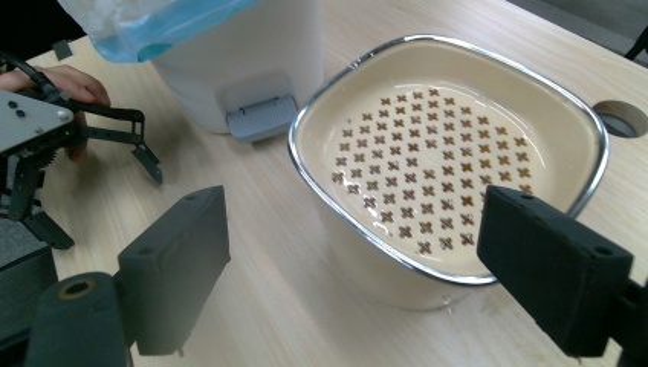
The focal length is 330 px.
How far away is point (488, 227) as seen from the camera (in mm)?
95

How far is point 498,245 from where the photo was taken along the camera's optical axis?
9.1 centimetres

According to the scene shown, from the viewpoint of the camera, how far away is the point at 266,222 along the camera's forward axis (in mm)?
300

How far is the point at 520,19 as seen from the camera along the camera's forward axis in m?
0.420

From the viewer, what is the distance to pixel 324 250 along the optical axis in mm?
282

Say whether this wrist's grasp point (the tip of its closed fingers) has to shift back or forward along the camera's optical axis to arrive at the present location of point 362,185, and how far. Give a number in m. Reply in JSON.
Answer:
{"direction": "forward", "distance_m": 0.081}

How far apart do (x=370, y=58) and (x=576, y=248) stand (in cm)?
17.4

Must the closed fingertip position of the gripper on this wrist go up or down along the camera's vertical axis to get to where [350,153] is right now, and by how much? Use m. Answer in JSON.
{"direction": "up", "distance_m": 0.024}

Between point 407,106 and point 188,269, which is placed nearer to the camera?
point 188,269

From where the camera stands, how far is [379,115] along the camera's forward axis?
0.224m

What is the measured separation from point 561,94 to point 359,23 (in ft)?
1.055

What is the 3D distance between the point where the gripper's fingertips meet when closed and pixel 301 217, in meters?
0.191

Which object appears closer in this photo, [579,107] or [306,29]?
[579,107]

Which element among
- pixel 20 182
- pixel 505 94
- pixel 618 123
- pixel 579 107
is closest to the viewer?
pixel 579 107

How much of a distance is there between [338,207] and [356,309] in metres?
0.131

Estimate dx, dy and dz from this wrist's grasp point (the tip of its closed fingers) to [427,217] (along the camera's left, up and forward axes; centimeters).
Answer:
(-4.7, -1.2, 6.7)

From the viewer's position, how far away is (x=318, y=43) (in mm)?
322

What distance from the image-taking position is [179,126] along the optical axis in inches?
14.69

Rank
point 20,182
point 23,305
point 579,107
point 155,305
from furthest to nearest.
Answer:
point 23,305, point 20,182, point 579,107, point 155,305

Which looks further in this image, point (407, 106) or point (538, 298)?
point (407, 106)

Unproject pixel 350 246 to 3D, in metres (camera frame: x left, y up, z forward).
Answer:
(-0.015, -0.036, 0.187)

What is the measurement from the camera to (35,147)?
0.268 meters

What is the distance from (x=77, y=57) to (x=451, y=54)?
505mm

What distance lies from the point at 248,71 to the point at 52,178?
24.7 cm

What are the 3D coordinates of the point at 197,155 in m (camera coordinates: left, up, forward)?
(0.132, 0.029, 0.349)

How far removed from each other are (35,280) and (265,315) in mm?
295

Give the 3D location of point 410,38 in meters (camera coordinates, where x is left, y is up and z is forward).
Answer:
(-0.057, 0.095, 0.218)
